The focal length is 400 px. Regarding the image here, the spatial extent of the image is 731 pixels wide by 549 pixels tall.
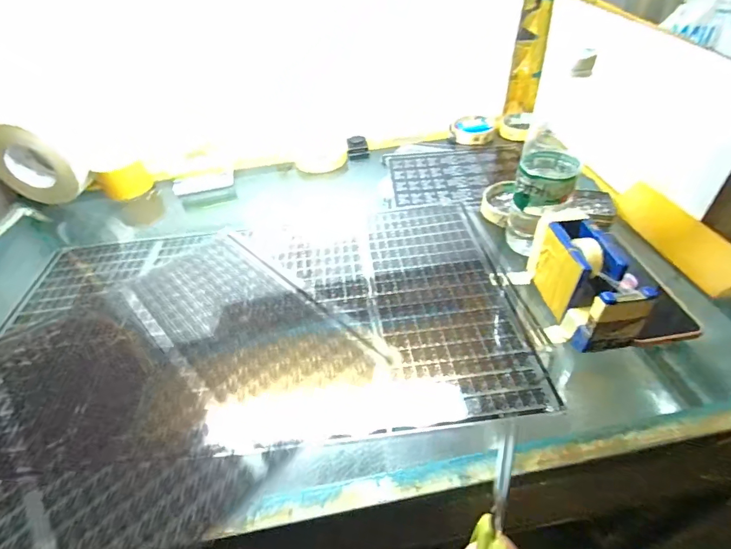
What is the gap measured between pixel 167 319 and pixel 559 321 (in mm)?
441

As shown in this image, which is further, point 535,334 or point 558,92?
point 558,92

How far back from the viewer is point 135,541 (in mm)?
300

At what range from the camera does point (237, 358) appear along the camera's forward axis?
16.48 inches

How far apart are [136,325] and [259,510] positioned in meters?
0.276

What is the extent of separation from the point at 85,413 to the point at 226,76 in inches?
27.55

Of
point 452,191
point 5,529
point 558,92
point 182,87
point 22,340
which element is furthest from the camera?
point 182,87

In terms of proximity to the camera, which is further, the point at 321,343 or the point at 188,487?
the point at 321,343

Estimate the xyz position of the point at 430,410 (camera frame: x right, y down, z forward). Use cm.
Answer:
(5.9, 12.4, 36.2)

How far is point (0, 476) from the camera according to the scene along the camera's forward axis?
0.344 metres

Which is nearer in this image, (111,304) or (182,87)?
(111,304)

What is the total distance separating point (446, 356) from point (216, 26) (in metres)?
0.782

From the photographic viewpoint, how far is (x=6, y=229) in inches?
26.49

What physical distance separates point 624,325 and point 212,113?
85.8 centimetres

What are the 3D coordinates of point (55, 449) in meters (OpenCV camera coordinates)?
(-0.284, 0.161, 0.360)

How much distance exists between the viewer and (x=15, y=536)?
309 mm

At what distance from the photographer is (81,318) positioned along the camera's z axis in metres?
0.480

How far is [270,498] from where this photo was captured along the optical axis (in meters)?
0.318

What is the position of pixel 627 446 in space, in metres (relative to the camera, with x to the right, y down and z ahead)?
(0.219, 0.144, 0.332)

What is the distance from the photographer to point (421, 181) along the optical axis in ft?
2.172

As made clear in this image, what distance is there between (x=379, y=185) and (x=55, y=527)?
22.57 inches

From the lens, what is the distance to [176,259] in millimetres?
556

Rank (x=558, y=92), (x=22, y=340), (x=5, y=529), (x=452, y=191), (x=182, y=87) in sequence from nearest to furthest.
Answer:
(x=5, y=529) → (x=22, y=340) → (x=452, y=191) → (x=558, y=92) → (x=182, y=87)
